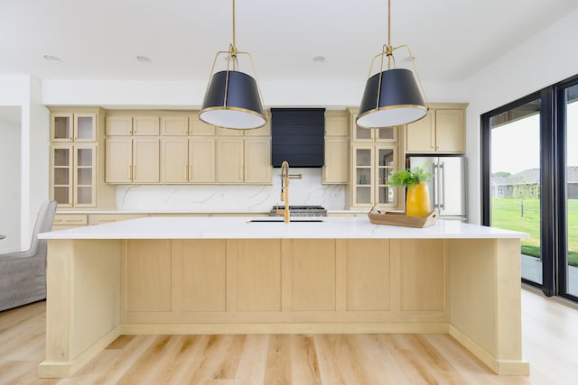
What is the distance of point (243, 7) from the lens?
8.86ft

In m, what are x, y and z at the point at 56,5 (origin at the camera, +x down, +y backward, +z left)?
(-1.67, -2.68, 2.07)

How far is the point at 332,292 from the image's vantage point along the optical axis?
2234mm

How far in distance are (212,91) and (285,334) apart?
1768 millimetres

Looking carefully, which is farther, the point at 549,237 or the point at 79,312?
the point at 549,237

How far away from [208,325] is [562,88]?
3.98 metres

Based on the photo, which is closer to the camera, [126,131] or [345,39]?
[345,39]

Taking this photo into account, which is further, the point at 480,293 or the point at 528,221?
the point at 528,221

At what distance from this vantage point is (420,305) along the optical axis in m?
2.25

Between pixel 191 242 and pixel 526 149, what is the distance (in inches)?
152

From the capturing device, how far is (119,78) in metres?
4.29

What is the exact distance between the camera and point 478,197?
4168 mm

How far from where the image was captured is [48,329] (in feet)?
5.61

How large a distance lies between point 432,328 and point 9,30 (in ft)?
15.8

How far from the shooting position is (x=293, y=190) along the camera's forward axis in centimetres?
501

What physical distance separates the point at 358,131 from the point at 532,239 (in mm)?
2529

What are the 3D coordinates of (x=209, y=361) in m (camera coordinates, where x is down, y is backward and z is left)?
(1.06, -1.89, 0.50)

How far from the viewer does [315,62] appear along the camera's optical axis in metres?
3.82

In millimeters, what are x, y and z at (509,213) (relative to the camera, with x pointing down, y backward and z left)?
(261, -3783, -2776)

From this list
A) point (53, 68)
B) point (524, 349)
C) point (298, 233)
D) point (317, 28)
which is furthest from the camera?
point (53, 68)

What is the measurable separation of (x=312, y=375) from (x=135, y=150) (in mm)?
4102

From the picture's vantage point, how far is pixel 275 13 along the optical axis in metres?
2.79

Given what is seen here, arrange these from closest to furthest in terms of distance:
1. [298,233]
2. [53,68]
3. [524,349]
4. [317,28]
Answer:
[298,233] < [524,349] < [317,28] < [53,68]
